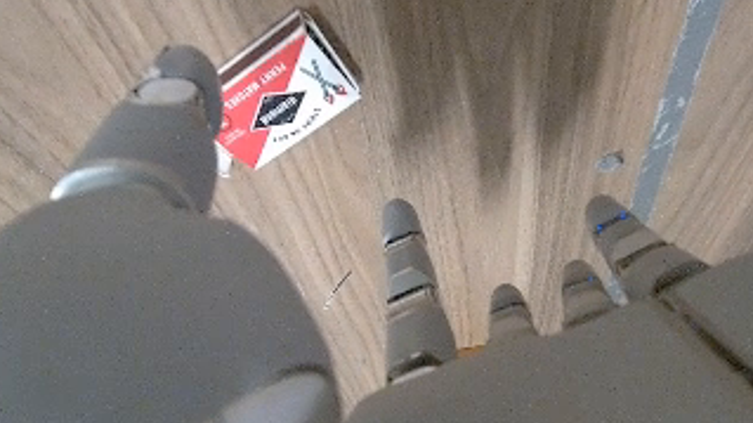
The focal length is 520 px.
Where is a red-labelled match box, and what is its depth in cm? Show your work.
Pixel: (286, 90)
Edge pixels: (245, 50), (308, 136)
Size in pixels = sqrt((308 - 245)**2 + (136 - 50)**2) = 107 px
Physical size ~ 3.7 cm
Depth = focal length * physical size / size in pixels = 520 * 3.7 / 107 = 18.0 cm
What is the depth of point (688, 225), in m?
0.37
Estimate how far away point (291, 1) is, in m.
0.18
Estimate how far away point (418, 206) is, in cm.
27.5
